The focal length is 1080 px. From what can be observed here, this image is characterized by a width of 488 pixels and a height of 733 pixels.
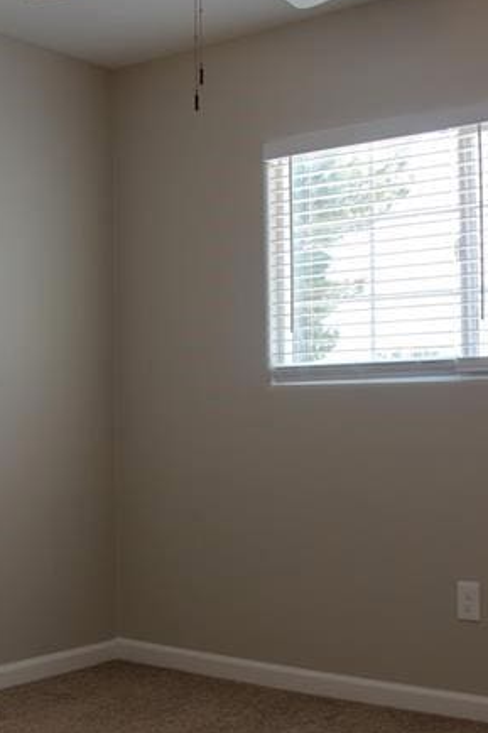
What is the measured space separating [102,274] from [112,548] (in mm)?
1121

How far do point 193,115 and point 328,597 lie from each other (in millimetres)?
1900

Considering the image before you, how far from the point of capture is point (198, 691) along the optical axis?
3.82 m

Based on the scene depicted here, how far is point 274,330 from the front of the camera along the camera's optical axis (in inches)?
158

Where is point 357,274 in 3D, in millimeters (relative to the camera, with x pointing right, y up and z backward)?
(392, 320, -3805)

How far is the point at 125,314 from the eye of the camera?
442 cm

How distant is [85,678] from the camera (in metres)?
4.02

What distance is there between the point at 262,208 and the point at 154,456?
3.51ft

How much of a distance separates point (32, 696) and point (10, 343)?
1.28 metres

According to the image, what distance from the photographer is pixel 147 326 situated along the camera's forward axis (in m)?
4.34

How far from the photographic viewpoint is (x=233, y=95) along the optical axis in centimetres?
411

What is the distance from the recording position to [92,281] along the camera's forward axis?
437 centimetres

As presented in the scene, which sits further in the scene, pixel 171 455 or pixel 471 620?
pixel 171 455

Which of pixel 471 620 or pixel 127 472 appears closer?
pixel 471 620

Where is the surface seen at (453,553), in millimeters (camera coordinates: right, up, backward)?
(674, -603, -3527)

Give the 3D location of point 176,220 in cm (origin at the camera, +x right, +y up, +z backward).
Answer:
(-27, 58, -426)

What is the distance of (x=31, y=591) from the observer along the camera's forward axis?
4.02m

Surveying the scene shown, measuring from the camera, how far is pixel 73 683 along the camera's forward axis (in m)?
3.94

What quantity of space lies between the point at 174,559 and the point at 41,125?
1.77 meters

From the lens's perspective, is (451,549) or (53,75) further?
(53,75)

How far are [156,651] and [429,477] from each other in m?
1.38
